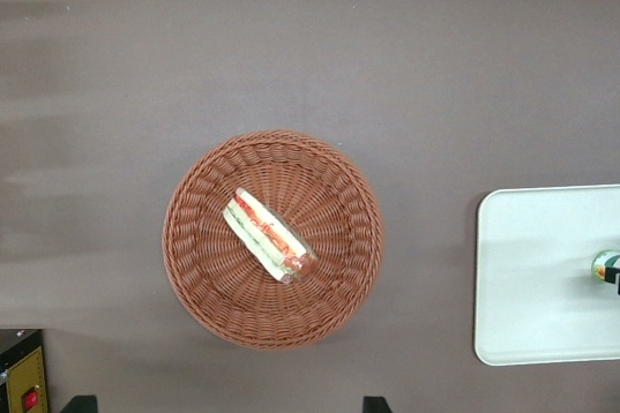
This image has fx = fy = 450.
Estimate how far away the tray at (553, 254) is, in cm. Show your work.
Real span ≈ 25.6 cm
Opposite edges: (553, 187), (553, 362)
Span in the image = 362 - 187 = 175 px
Depth = focal length × real span / span in the image = 450 × 25.6 / 175 = 65.8 cm
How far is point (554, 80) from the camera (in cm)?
59.5
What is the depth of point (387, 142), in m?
0.61
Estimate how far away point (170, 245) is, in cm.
55.8
